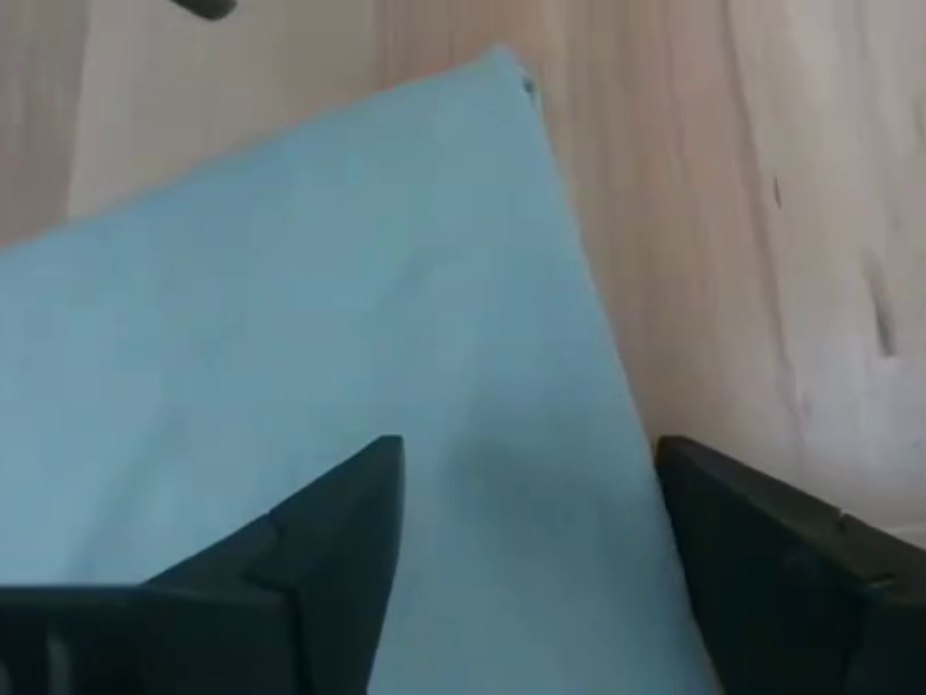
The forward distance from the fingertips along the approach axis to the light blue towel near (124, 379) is 0.034 m.
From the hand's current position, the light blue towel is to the left.
